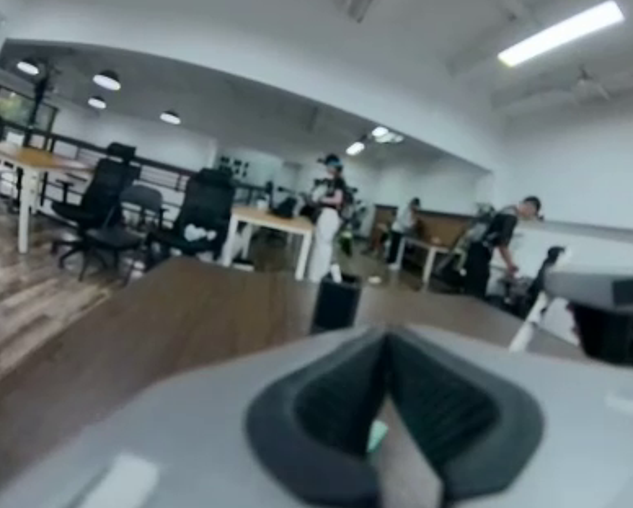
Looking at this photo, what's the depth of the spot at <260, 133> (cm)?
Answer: Roughly 452.2 cm.
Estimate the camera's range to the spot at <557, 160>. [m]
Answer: About 2.003 m.
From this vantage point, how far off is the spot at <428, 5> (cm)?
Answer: That's 161.0 cm.
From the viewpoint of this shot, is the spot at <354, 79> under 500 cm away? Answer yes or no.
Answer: Yes.
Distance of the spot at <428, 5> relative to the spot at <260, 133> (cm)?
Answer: Approximately 368.4 cm.
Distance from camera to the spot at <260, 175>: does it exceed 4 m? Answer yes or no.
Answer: Yes.
